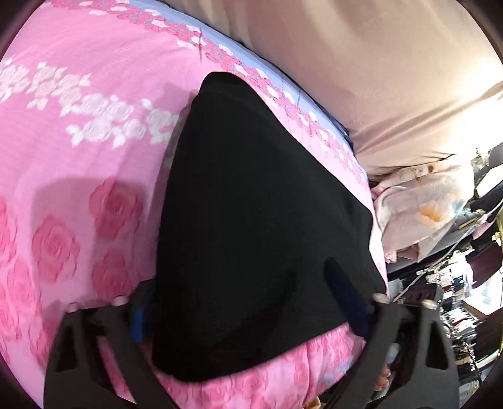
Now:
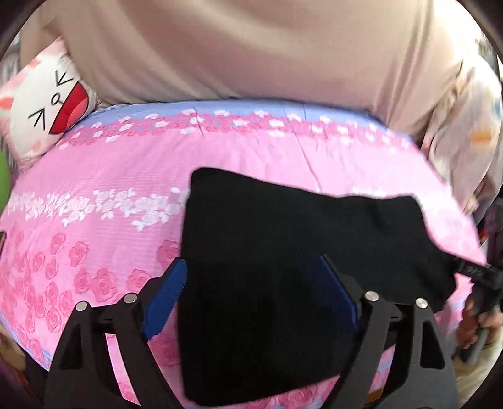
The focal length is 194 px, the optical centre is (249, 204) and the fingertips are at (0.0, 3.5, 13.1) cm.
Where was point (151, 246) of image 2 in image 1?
[83, 180]
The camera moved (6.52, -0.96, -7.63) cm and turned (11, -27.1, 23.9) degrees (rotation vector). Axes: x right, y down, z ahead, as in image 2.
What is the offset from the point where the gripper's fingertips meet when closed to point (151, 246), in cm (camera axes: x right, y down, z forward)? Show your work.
In image 1: (83, 180)
Lens distortion: too large to triangulate
Depth by eye ≈ 19.6 cm
Right of the camera ≈ -11.2 cm
Down from the camera ≈ 4.7 cm
From the fingertips = (right, down, depth) - fingertips = (-11.2, 4.7, 19.6) - (0.0, 3.5, 13.1) = (-11.2, 1.2, 6.5) cm
Would closing now pinch that exact spot? no
